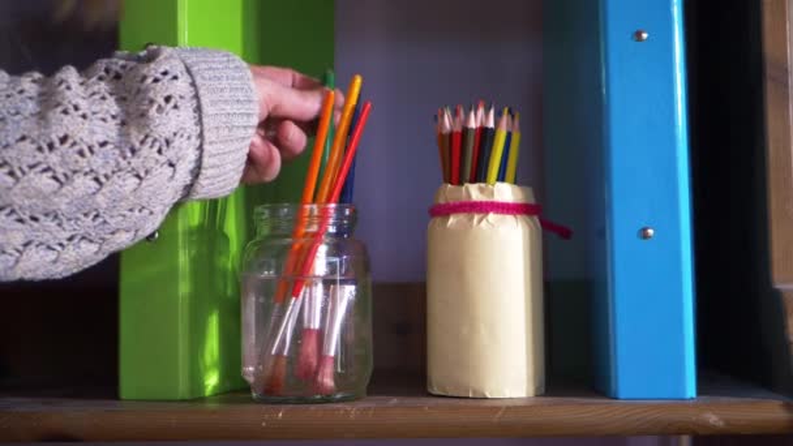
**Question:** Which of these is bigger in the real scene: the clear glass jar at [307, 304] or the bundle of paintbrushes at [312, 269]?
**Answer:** the bundle of paintbrushes

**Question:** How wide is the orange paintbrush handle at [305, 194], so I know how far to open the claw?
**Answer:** Just about 0.7 cm.

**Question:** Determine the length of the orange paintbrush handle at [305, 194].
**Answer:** My estimate is 14.0 cm.

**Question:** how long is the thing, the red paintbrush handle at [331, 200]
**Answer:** 13.3 cm, roughly.

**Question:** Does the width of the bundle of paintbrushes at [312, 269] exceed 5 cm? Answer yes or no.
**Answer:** Yes

